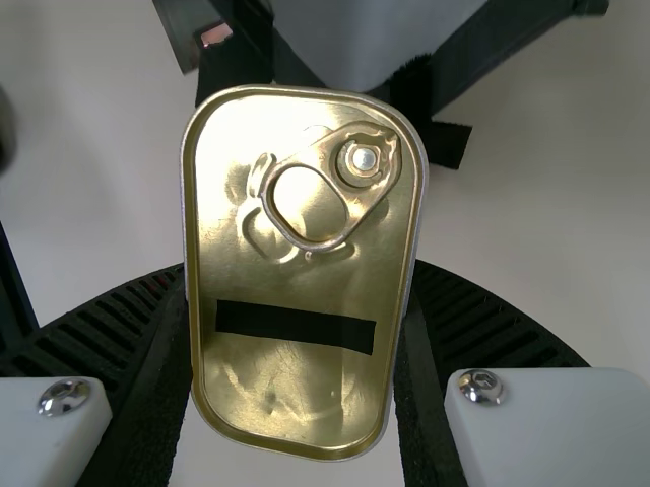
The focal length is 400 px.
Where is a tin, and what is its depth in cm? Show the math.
Pixel: (306, 386)
Endpoints: (260, 448), (315, 90)
Size in the image = sqrt((315 - 260)^2 + (448 - 90)^2) = 362 px
Physical size: about 8.9 cm
Depth = focal length * physical size / size in the image = 400 * 8.9 / 362 = 9.8 cm
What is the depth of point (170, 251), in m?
0.27
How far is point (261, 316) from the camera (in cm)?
9.6
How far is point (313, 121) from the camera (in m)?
0.09
